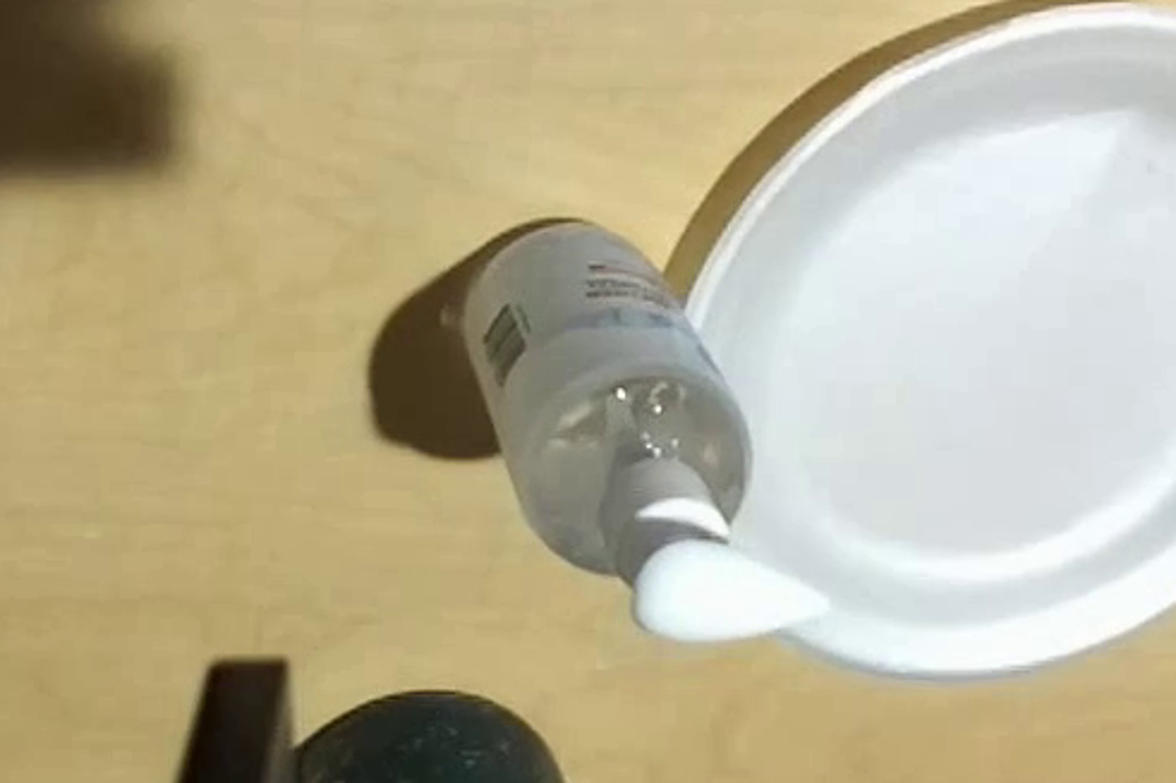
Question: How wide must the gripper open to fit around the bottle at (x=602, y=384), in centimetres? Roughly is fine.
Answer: 6 cm

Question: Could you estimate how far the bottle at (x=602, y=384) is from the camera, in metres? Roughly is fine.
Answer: 0.41 m

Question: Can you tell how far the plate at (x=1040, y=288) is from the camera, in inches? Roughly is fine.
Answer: 20 in

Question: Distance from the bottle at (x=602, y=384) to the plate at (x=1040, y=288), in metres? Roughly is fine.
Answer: 0.18 m

